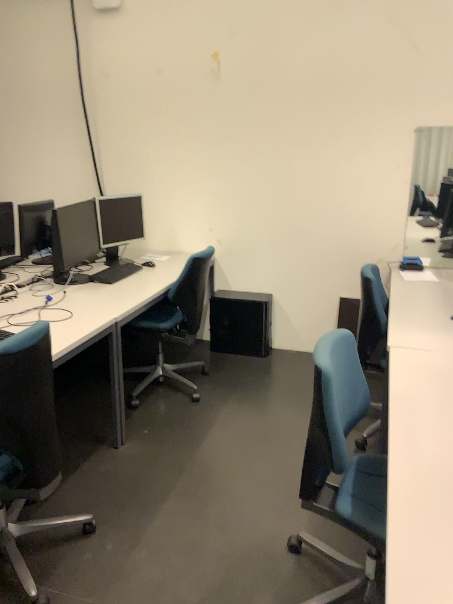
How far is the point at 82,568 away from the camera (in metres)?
1.88

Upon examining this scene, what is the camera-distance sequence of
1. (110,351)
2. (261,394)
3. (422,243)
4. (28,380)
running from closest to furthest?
(28,380) → (110,351) → (261,394) → (422,243)

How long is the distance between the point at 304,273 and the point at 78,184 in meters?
2.02

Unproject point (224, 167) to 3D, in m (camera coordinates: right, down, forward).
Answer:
(-0.01, -0.96, 3.77)

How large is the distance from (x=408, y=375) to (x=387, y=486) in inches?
25.3

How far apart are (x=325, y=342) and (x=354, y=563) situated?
0.84 meters

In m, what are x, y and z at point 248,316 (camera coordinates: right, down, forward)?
(0.16, 0.15, 3.71)

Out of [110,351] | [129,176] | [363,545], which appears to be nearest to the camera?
[363,545]

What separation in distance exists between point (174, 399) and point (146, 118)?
84.0 inches

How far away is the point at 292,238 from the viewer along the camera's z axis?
12.4ft

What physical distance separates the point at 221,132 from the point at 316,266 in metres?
1.22

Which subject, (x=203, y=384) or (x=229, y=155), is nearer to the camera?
(x=203, y=384)

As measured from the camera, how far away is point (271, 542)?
2.01m

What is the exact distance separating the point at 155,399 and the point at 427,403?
1.97 m

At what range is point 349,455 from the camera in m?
1.61

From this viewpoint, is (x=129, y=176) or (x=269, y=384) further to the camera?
(x=129, y=176)

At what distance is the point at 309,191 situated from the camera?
11.9 feet

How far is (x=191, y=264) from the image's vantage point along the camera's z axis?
120 inches

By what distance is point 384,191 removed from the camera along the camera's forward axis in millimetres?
3488

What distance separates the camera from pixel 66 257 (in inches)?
134

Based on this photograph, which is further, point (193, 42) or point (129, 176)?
point (129, 176)

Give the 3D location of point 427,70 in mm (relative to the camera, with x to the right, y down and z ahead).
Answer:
(1289, -1437, 3209)

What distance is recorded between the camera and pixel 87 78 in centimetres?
388
